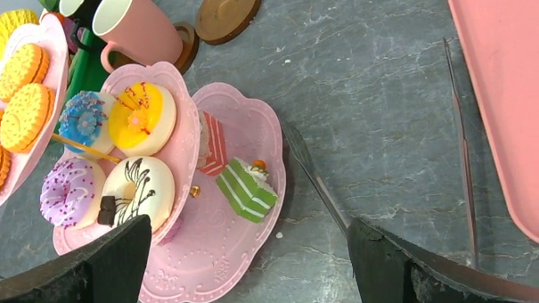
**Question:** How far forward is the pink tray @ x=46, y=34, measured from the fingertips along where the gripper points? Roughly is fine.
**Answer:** 161 mm

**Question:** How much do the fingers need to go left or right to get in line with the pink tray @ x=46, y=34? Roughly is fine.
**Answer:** 144 mm left

